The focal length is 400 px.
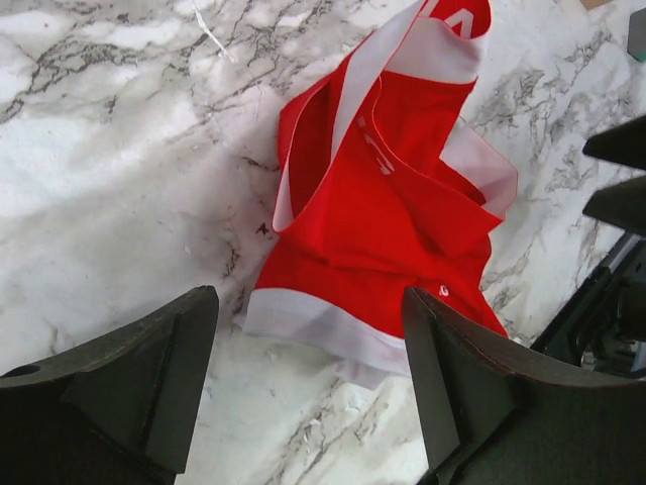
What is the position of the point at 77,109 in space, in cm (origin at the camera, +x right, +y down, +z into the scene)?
(-9.8, -5.4, 15.4)

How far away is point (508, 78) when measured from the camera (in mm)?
309

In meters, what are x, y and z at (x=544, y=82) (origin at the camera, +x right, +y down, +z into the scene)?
(0.189, -0.143, 0.339)

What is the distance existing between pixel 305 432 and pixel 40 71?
208 millimetres

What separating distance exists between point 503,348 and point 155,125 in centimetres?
15.9

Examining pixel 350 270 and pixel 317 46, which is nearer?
pixel 350 270

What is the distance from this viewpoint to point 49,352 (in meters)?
0.153

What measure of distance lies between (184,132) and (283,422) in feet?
0.510

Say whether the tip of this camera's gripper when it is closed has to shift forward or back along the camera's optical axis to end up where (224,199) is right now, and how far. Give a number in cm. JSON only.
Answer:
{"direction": "forward", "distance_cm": 3.9}

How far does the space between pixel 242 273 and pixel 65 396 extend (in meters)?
0.133

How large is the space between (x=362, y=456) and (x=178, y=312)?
0.185 m

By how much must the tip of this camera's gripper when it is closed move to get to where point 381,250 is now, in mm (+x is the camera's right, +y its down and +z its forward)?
(33, -18, 39)

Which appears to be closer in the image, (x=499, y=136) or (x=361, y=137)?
(x=361, y=137)

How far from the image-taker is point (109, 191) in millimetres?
161

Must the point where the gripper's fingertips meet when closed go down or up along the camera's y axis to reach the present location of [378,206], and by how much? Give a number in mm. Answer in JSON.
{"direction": "up", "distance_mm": 38}

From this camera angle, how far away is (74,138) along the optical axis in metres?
0.154

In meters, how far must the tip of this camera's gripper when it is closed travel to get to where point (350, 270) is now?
0.038

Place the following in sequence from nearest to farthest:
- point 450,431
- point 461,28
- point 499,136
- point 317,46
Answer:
point 450,431 → point 461,28 → point 317,46 → point 499,136

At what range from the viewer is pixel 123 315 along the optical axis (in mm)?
166

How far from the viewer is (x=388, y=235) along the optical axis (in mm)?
192

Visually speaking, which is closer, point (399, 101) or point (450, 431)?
point (450, 431)

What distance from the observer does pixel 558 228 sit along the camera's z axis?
36.4 cm

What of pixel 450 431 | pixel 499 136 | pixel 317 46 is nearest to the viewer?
pixel 450 431

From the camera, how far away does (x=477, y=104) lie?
290 mm

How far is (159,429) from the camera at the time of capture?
0.099 meters

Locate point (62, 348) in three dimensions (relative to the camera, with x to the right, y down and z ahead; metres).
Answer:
(-0.105, 0.040, 0.155)

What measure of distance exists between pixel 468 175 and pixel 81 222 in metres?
0.212
